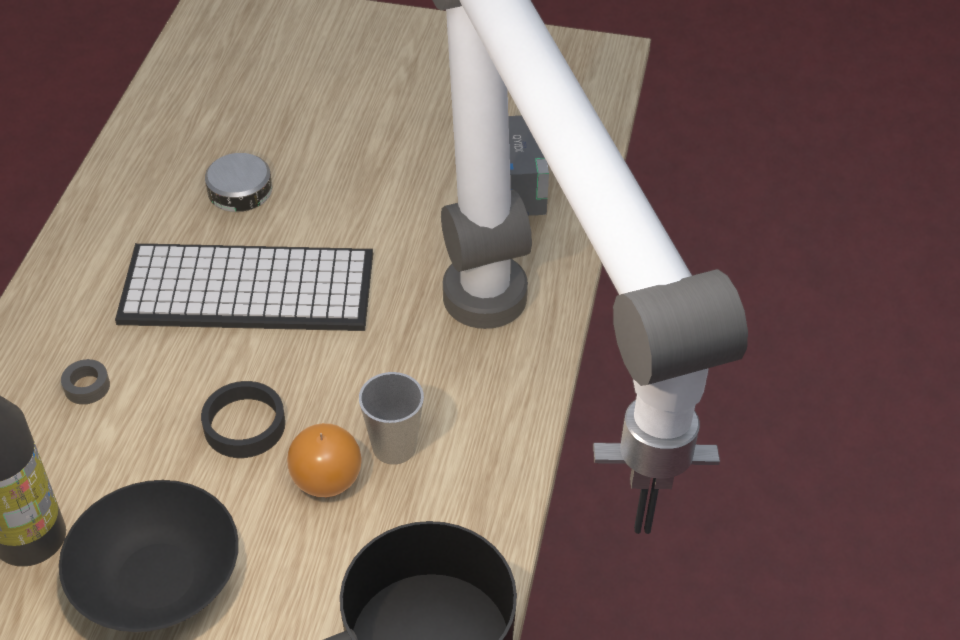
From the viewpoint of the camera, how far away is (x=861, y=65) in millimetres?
3582

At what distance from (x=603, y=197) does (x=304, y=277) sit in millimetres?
615

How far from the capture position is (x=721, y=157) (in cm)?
334.4

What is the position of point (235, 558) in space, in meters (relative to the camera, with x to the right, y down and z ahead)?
(-0.248, 0.242, 1.432)

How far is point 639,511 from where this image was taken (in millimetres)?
1329

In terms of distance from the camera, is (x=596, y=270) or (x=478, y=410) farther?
(x=596, y=270)

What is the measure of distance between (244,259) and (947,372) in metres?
1.711

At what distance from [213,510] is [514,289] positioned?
1.496 feet

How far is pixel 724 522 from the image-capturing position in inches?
104.52

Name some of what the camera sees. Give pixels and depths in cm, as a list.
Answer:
- cup (392,405): 157.3 cm

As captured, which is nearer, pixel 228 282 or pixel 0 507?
pixel 0 507

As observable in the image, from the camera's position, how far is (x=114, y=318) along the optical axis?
5.621 ft

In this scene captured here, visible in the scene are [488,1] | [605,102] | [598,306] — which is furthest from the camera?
[598,306]

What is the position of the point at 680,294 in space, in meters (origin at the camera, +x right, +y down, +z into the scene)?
(0.163, -0.021, 1.143)

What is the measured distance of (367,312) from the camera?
172.3 cm

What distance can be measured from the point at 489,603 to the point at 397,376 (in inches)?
10.53

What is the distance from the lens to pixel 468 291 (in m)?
1.696

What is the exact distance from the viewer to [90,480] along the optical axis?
1.553 m
